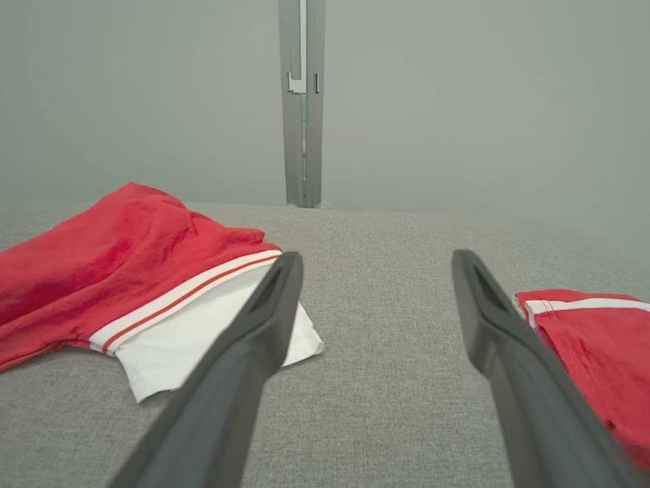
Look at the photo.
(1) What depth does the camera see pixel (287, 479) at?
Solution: It's roughly 203 mm from the lens.
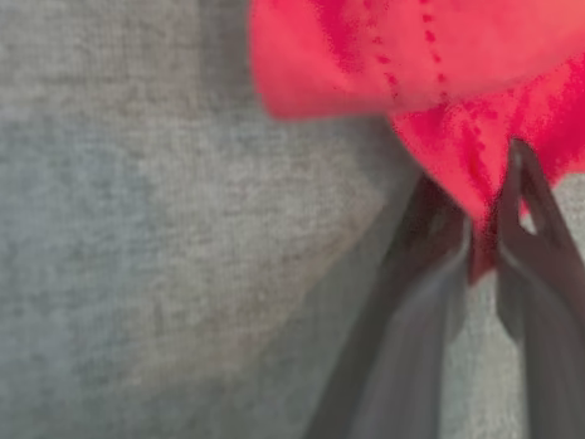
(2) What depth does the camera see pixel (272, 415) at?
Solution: It's roughly 89 mm from the lens.
